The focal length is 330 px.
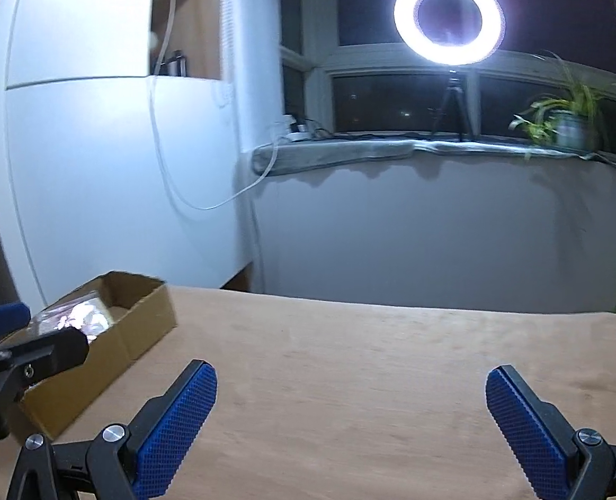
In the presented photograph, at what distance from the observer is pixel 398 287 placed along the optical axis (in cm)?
84.2

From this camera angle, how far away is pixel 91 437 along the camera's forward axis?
22.9cm

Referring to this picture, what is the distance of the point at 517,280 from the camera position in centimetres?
72.0

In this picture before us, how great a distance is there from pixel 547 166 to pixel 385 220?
43.7cm

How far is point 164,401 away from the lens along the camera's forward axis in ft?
0.261

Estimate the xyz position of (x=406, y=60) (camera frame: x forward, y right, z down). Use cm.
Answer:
(128.4, 42.5, -89.3)

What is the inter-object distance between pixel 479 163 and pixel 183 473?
0.790m

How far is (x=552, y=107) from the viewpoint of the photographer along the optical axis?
0.539 meters

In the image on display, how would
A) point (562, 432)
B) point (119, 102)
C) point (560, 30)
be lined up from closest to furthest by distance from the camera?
point (562, 432) → point (119, 102) → point (560, 30)

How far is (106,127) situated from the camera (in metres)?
0.463

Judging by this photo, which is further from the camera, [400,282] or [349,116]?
[349,116]

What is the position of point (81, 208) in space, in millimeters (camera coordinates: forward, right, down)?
(437, -373, -74)

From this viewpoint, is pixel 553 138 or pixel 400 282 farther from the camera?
pixel 400 282

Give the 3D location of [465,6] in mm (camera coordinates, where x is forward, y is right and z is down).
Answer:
(592, 374, -643)

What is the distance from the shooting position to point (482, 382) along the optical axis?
0.263 meters

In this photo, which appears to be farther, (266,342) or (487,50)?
(487,50)

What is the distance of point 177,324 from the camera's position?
1.396ft

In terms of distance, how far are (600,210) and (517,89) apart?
87.8cm

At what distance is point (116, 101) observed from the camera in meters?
0.472

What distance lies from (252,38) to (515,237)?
94.0 centimetres

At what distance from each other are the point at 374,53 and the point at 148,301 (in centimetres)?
145.8

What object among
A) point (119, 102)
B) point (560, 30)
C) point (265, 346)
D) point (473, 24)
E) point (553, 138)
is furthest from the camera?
point (560, 30)

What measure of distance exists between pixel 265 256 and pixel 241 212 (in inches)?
5.93
